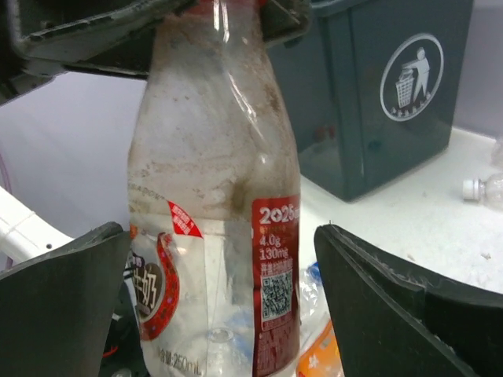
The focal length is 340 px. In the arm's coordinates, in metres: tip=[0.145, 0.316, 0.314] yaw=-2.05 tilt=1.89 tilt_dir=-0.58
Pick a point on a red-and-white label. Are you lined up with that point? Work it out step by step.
Red-and-white label: at (275, 267)
Going straight down, the gripper lands at: (220, 229)
Error right in the picture: about 0.021 m
Error up in the picture: about -0.039 m
Picture right, in the arm's axes = (cos(yaw), sin(yaw)) = (cos(-2.05), sin(-2.05)) = (-0.461, -0.887)
Picture up, in the arm's axes = (-sin(yaw), cos(yaw)) = (0.887, -0.461)
Move = error right * picture right + error up * picture up = 0.021 * (-0.461, -0.887) + (-0.039) * (0.887, -0.461) = (-0.044, -0.001) m
New position = tip + move = (0.145, 0.316) + (-0.044, -0.001) = (0.101, 0.315) m
Length of the move = sqrt((-0.044)^2 + (-0.001)^2) = 0.044 m
Lined up (within 0.02 m)? 0.044 >= 0.02, so no
